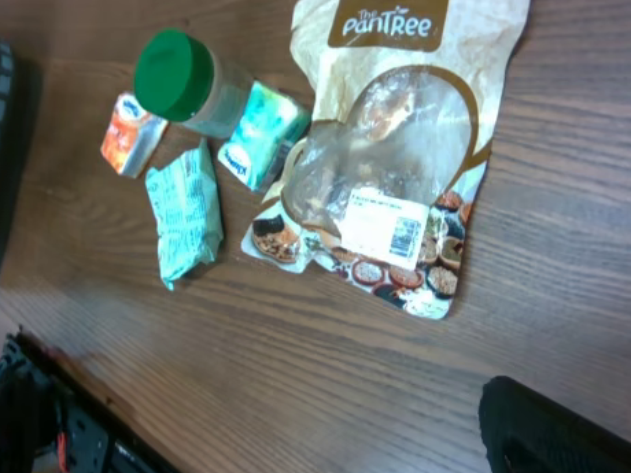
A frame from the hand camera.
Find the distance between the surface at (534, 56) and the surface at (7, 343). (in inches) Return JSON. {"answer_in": 24.6}
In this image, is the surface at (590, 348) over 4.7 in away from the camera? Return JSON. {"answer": true}
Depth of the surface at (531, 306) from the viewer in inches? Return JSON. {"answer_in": 10.7}
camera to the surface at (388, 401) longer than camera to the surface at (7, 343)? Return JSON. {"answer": false}
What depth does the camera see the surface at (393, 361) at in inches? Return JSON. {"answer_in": 12.2}
